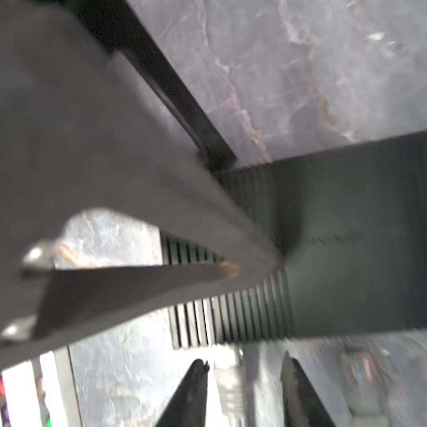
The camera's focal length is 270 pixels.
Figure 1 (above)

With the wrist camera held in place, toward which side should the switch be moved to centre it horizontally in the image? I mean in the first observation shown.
Left
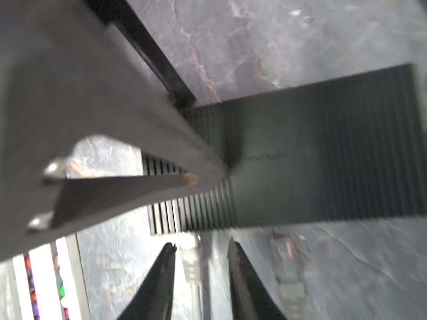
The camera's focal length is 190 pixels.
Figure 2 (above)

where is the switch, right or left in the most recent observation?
Right
